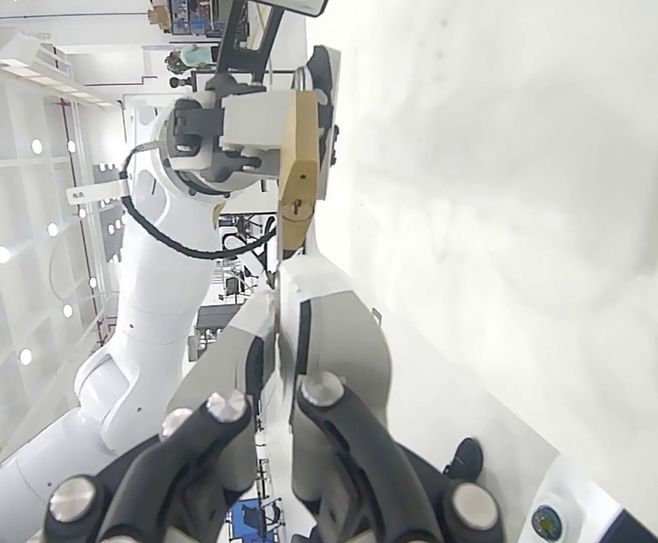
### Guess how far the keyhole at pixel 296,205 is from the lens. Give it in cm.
14.4

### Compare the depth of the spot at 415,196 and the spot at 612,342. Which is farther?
spot at 415,196

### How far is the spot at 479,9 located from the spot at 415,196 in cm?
12.7

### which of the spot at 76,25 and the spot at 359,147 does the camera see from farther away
spot at 76,25

